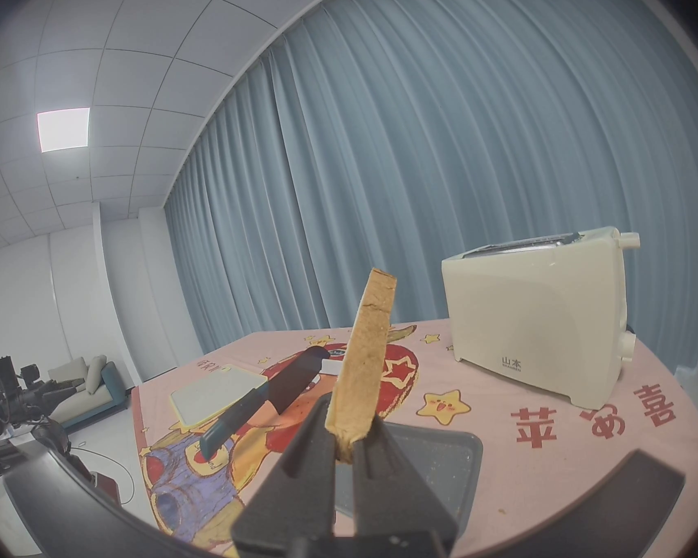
Depth difference? point (x=333, y=322) vs. point (x=482, y=236). Answer in meters. Number only.
Answer:
0.467
Which of point (x=160, y=224) and point (x=353, y=218) is at the front, depth-wise?
Answer:
point (x=353, y=218)
What's the camera depth reading for point (x=421, y=364)? Answer in meters. Number only.
Answer:
0.318
